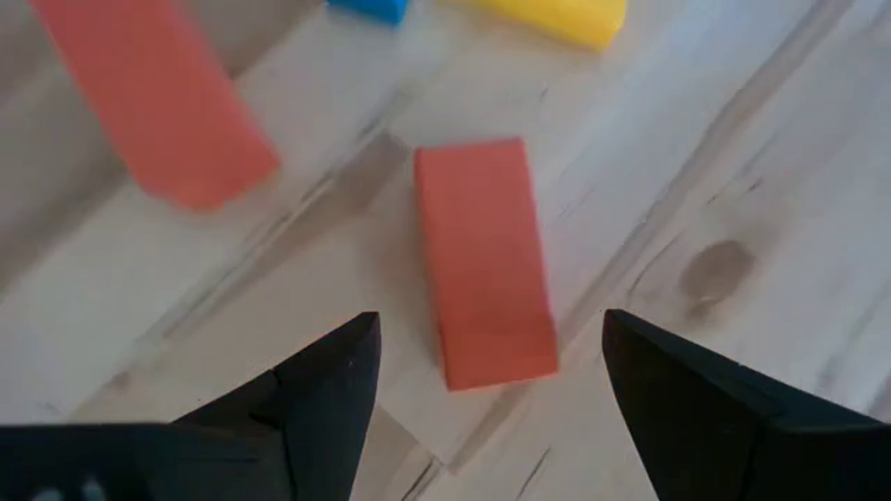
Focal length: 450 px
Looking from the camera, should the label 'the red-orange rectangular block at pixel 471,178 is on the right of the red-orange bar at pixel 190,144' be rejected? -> no
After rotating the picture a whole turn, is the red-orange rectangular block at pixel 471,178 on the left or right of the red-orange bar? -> right
